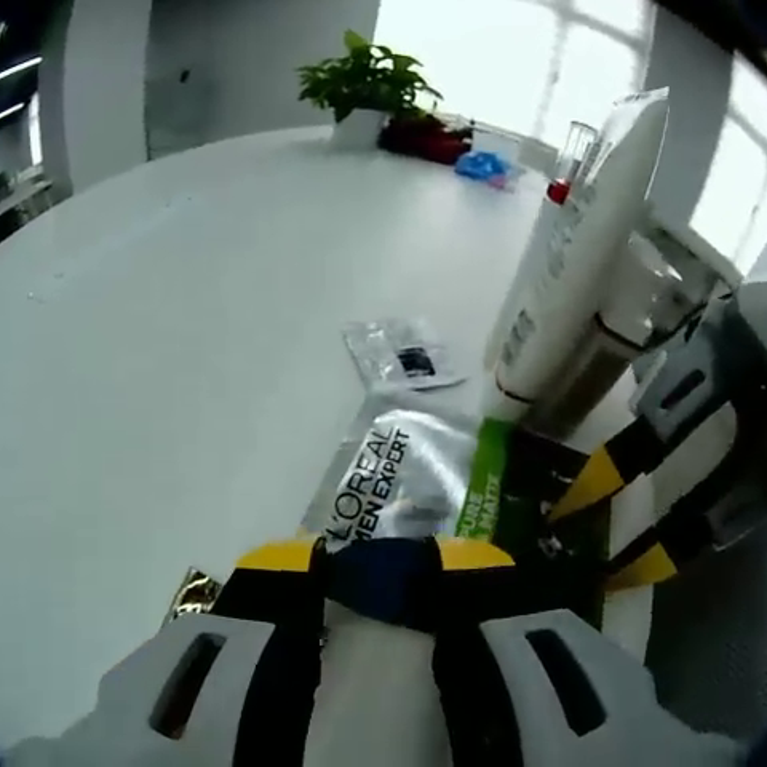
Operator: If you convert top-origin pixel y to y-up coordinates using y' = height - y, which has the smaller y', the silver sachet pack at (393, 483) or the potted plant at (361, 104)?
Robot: the silver sachet pack
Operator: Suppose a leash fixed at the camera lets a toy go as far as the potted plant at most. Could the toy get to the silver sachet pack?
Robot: yes
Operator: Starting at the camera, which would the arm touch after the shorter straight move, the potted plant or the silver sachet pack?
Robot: the silver sachet pack
